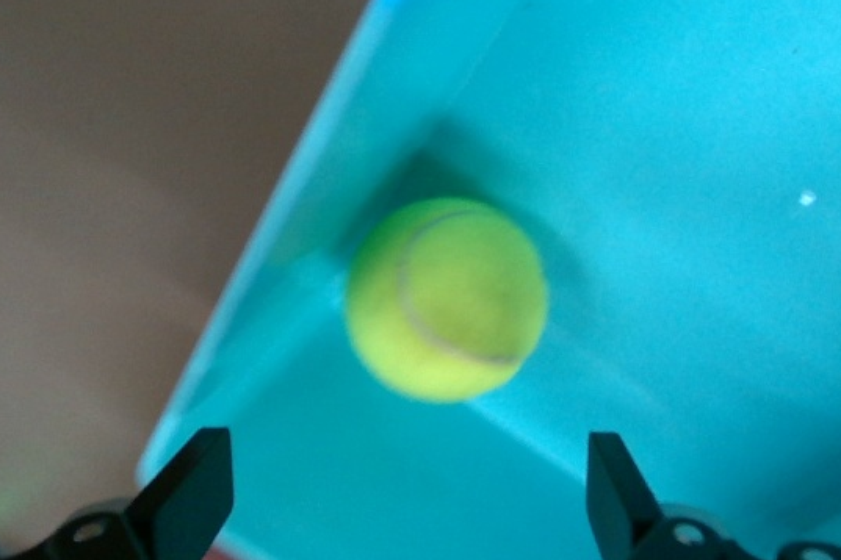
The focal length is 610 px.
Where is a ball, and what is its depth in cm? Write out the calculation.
Position in the image: (445, 302)
Edges: (373, 372), (518, 227)
Span in the image = √((518 - 373)² + (372 - 227)²) = 205 px
True span ≈ 6.7 cm
Distance from the camera = focal length × true span / span in the image = 610 × 6.7 / 205 = 19.9 cm
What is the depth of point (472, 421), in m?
0.268
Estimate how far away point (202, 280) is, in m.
0.282
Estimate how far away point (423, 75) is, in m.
0.156
